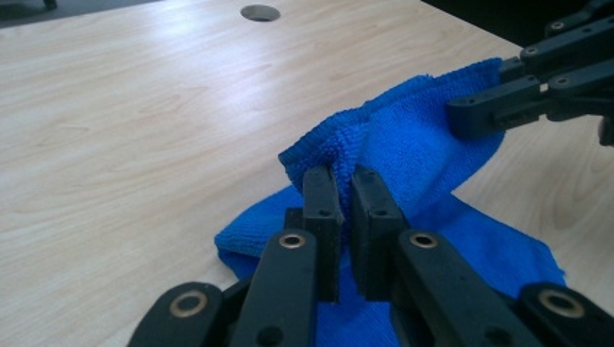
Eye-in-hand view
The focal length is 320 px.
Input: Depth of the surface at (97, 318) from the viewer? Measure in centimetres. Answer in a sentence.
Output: The surface at (97, 318) lies at roughly 15.4 centimetres from the camera.
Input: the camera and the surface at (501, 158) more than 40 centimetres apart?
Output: no
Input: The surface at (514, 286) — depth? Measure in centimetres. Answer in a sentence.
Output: The estimated depth of the surface at (514, 286) from the camera is 17.2 centimetres.
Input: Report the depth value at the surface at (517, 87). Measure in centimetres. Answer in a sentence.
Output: In camera coordinates, the surface at (517, 87) has a depth of 14.5 centimetres.
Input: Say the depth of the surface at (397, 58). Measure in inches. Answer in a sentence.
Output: In camera coordinates, the surface at (397, 58) has a depth of 14.1 inches.
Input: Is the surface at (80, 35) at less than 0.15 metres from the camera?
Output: no
